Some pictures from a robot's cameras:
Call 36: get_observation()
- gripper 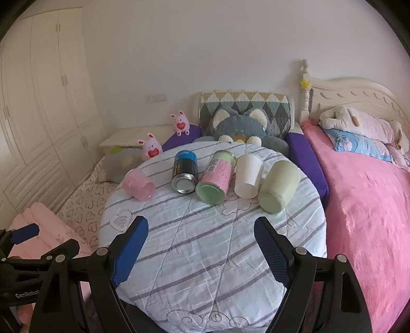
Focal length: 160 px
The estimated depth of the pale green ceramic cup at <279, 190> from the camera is 28.2 cm.
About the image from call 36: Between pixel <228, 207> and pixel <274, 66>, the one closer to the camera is pixel <228, 207>.
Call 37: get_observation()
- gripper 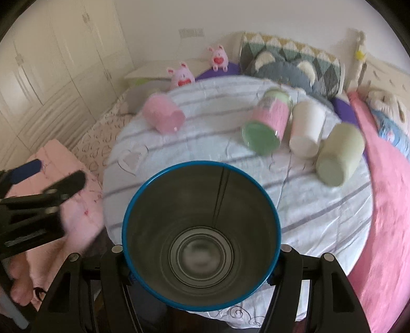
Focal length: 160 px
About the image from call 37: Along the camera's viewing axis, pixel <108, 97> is 152.8 cm out.
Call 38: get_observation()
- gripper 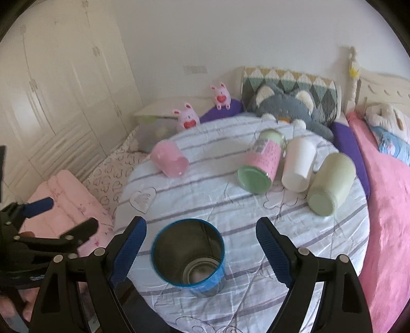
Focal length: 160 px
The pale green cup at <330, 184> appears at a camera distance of 19.1 cm.
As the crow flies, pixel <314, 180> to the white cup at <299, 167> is 3.5 cm.
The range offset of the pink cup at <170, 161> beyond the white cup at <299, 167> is 7.5 cm.
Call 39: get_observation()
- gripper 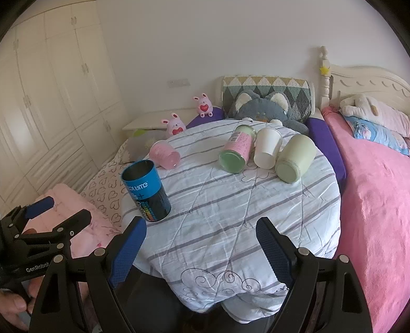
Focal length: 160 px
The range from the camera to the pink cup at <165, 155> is 39.7 cm.
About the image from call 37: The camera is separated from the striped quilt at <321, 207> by 18.5 cm.
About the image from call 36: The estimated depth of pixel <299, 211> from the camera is 29.3 cm.
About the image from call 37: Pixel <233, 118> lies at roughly 31.3 cm from the camera.
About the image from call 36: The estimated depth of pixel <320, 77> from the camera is 84.9 cm.
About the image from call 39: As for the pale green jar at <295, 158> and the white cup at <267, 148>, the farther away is the white cup.
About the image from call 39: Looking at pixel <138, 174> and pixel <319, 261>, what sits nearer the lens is pixel <319, 261>.
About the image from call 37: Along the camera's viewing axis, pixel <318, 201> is 19.1 cm out.
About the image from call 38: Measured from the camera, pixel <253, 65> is 100.8 cm away.
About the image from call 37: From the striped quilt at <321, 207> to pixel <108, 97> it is 206.2 cm.
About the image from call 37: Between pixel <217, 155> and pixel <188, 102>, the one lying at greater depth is pixel <188, 102>.
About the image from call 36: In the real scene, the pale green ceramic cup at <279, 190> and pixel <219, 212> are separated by 13.0 cm, point to point.
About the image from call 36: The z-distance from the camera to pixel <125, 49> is 113.5 cm.
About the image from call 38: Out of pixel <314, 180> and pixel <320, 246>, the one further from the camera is pixel <314, 180>.
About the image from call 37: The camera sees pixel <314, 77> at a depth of 63.8 cm.
